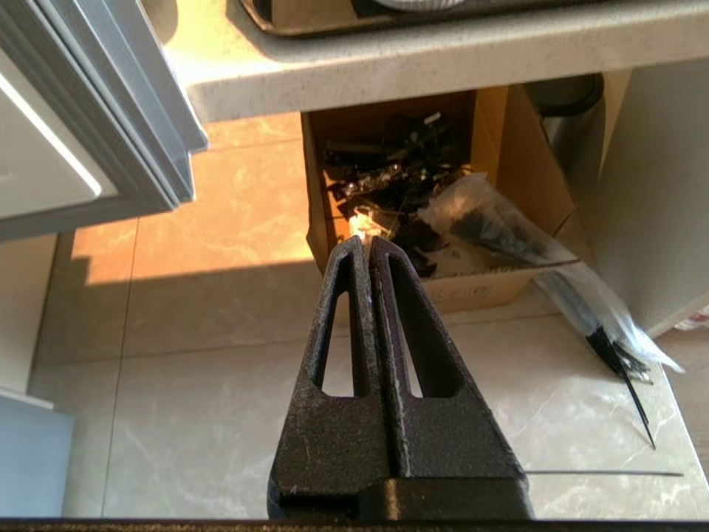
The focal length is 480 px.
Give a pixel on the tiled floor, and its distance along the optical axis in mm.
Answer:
(222, 413), 1065 mm

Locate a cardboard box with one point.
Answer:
(517,185)

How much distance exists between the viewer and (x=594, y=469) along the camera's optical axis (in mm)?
1016

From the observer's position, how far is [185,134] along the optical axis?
1.108 ft

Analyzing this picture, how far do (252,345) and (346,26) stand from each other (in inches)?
35.94

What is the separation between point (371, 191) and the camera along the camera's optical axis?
127.5 cm

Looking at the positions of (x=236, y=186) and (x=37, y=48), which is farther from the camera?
(x=236, y=186)

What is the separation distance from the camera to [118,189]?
294mm

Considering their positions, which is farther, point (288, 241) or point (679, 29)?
point (288, 241)

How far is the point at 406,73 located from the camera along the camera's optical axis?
33.2 centimetres

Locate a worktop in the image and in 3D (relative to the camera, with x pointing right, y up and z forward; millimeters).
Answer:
[443, 59], at (58, 140, 327)

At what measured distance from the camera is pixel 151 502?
985 millimetres

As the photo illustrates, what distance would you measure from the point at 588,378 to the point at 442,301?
38.2 centimetres

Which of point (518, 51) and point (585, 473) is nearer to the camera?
point (518, 51)

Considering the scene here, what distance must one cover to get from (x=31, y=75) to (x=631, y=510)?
1.18 metres

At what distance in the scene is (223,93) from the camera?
0.33m

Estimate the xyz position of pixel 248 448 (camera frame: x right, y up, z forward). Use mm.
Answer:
(-238, -398, 1033)

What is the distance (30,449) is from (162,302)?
424 mm

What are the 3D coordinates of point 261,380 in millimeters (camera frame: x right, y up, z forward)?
(-223, -264, 1096)

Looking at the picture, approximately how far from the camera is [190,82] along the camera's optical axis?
32.4 cm
